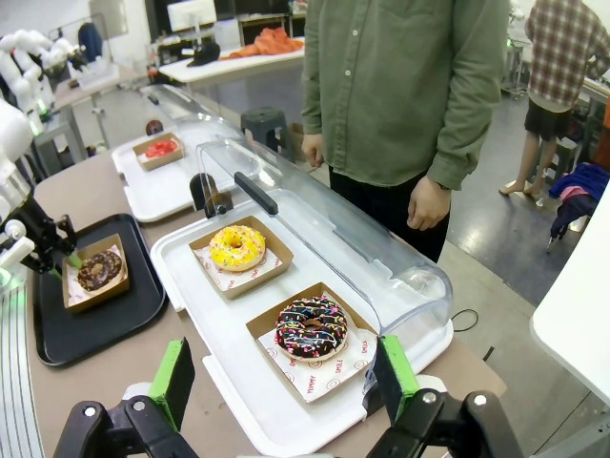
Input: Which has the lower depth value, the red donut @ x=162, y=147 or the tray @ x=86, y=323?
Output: tray
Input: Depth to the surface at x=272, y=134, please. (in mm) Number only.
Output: 2060
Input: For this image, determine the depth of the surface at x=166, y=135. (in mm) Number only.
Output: 971
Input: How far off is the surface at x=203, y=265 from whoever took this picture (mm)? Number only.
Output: 570
